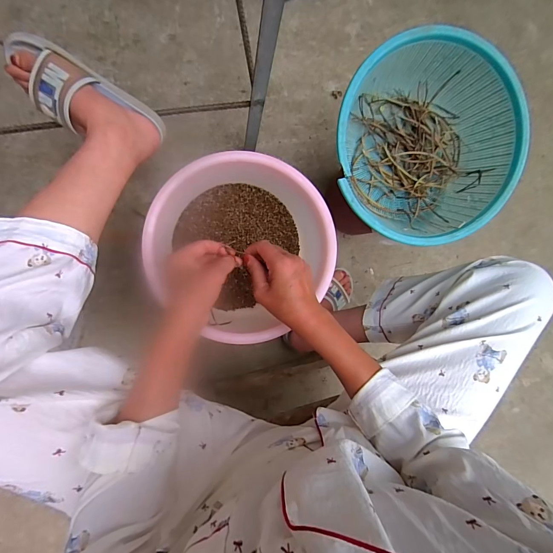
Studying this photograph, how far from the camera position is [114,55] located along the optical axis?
780 millimetres

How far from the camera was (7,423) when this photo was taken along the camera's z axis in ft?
0.98

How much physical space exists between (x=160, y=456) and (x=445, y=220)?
0.58 meters

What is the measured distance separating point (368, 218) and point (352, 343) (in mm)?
230

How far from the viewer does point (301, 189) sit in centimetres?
51.3

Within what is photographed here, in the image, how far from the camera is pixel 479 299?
1.650ft

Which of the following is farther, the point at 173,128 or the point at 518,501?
the point at 173,128

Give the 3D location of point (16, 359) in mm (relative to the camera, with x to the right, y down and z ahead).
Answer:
(-247, 79, 317)

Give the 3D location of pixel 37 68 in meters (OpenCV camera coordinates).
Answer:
(-0.346, -0.302, 0.483)

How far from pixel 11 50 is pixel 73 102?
11.4cm

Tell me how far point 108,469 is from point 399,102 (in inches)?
27.56

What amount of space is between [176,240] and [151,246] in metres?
0.07

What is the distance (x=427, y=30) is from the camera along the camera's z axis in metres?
0.51

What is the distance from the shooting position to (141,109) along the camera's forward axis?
21.99 inches

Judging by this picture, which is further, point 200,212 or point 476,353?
point 200,212

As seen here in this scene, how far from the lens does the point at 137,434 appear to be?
325 millimetres

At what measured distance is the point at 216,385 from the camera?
2.507 feet

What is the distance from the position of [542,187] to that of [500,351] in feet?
2.45

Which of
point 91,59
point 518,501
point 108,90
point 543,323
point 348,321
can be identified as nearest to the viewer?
point 518,501

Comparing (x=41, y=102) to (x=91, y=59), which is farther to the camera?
(x=91, y=59)

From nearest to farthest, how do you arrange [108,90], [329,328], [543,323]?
[329,328] < [543,323] < [108,90]

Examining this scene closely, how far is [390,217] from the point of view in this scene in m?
0.64

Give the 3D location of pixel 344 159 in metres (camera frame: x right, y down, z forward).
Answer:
(0.106, -0.183, 0.524)
